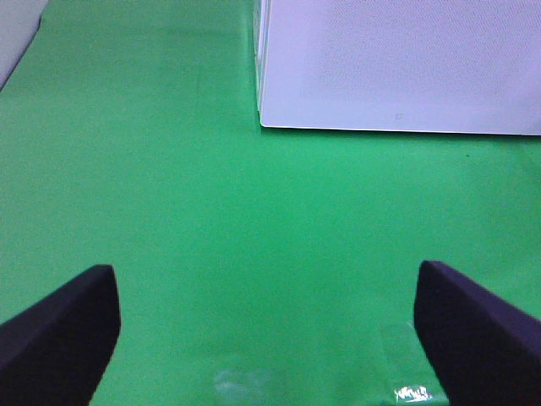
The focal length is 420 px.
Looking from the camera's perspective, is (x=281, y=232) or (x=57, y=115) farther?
(x=57, y=115)

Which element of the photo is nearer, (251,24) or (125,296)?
(125,296)

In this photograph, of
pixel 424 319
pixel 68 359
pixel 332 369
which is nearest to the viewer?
pixel 68 359

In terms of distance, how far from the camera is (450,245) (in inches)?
18.08

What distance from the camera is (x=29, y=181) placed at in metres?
0.471

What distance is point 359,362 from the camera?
0.371 m

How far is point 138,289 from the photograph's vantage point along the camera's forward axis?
39.7 centimetres

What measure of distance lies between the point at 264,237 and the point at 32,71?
424 millimetres

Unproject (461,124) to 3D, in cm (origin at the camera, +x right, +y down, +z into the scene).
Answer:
(25.4, -7.9, 55.6)

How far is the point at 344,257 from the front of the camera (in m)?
0.439

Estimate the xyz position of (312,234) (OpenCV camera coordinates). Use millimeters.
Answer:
(47, 55, 454)

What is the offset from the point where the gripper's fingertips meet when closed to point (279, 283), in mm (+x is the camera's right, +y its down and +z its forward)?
(10, 66, 292)

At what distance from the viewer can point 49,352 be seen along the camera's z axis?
8.5cm

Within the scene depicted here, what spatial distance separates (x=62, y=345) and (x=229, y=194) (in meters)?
0.393

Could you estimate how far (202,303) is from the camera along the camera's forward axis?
1.290 feet

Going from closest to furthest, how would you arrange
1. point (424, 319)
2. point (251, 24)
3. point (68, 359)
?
point (68, 359) < point (424, 319) < point (251, 24)

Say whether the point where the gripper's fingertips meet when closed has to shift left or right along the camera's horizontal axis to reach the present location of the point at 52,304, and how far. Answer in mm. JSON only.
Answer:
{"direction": "left", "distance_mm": 48}

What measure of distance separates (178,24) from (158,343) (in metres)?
0.539

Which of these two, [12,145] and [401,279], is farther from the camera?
[12,145]

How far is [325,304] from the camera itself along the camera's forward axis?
1.322 feet

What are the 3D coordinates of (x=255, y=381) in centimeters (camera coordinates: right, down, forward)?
(-1.1, 16.5, 35.3)

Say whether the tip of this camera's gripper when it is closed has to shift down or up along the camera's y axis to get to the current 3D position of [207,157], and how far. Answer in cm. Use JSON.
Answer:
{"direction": "up", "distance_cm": 6.5}

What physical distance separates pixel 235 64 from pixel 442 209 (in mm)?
369

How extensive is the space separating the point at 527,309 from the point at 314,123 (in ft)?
1.013

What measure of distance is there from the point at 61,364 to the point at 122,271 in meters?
0.336

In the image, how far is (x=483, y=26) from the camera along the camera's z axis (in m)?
0.449

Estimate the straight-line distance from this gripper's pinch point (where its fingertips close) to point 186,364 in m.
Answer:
0.275
